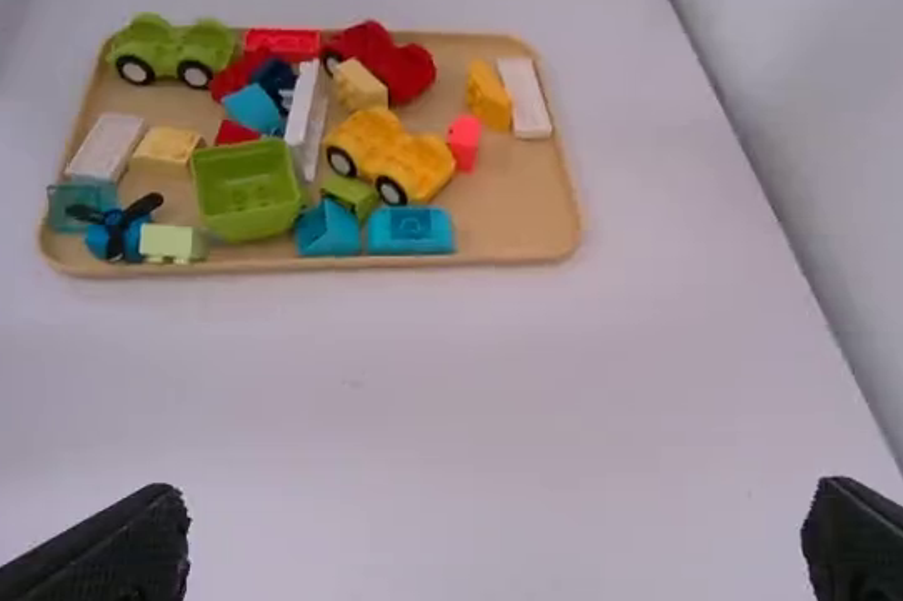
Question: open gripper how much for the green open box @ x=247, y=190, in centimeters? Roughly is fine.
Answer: 7

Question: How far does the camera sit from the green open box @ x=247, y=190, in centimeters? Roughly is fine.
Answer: 47

